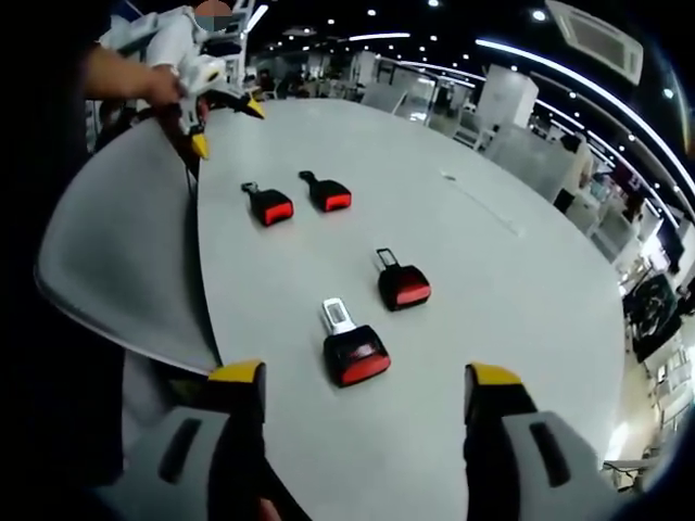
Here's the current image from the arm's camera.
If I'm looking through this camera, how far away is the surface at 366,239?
0.326 m
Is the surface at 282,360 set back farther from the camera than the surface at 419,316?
no
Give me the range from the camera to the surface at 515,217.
0.499 m
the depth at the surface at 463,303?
0.272 m
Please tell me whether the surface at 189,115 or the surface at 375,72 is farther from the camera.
the surface at 375,72
